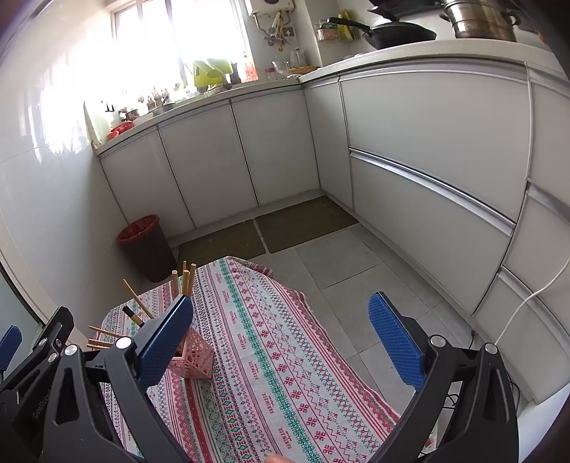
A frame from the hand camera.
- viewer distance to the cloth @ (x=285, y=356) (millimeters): 357
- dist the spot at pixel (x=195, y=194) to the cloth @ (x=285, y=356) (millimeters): 1049
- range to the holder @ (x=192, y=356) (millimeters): 306
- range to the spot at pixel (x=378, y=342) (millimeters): 571
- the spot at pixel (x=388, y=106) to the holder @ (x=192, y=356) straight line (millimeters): 802
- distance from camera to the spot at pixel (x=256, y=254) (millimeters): 1081
